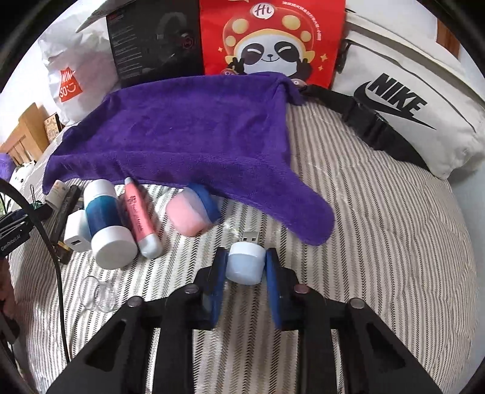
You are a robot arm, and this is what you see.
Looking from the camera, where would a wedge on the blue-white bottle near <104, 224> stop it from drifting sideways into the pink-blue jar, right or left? right
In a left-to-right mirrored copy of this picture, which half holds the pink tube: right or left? right
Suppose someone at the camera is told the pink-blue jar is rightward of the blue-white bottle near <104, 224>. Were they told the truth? yes
